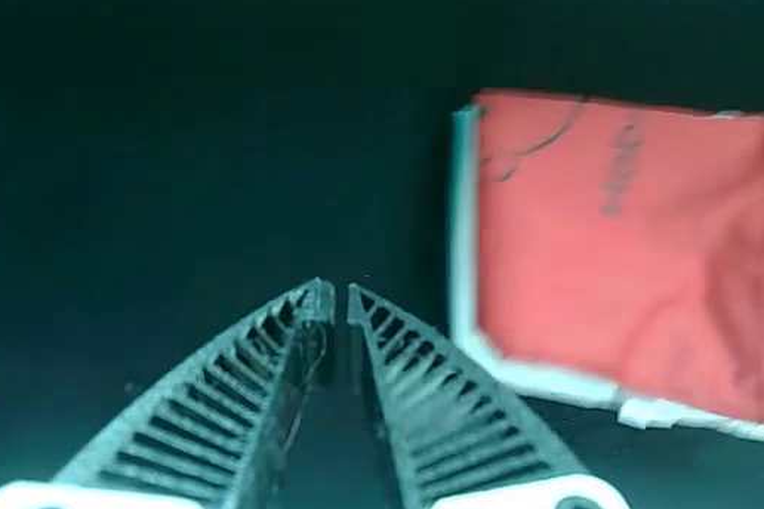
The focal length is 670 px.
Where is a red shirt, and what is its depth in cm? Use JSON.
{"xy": [658, 222], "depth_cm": 33.5}
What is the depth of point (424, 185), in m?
0.384
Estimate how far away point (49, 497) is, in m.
0.076
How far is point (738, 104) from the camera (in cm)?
41.6
